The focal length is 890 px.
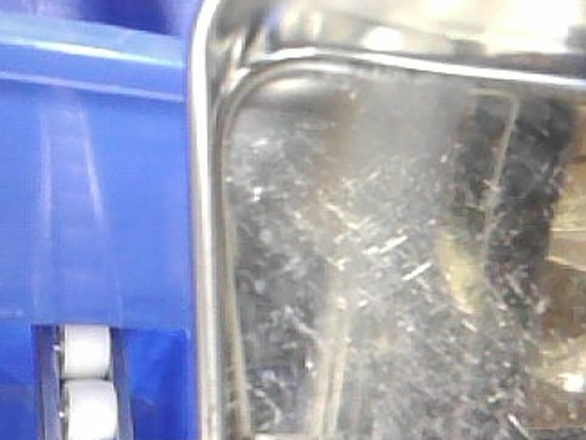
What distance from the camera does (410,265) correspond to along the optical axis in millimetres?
173

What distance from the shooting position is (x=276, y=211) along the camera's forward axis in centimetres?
16.7

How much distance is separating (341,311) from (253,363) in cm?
2.1

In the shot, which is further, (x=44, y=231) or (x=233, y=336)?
(x=44, y=231)

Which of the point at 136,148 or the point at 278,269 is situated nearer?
the point at 278,269

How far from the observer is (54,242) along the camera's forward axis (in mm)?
378

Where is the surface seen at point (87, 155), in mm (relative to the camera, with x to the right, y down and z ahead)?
(-80, -25, 341)

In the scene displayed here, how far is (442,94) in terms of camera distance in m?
0.194

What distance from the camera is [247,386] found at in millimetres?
149

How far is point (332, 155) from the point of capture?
0.564 ft

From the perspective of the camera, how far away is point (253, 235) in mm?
165

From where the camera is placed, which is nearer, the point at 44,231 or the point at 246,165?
the point at 246,165

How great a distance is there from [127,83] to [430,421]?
0.603 ft

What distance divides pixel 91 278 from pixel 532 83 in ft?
0.813

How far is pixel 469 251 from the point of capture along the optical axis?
180 millimetres

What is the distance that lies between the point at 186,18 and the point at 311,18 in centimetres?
48.6

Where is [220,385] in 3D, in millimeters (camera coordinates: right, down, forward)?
(-9, 20, 109)

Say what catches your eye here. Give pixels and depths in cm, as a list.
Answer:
- silver tray (511, 386): 17.4 cm
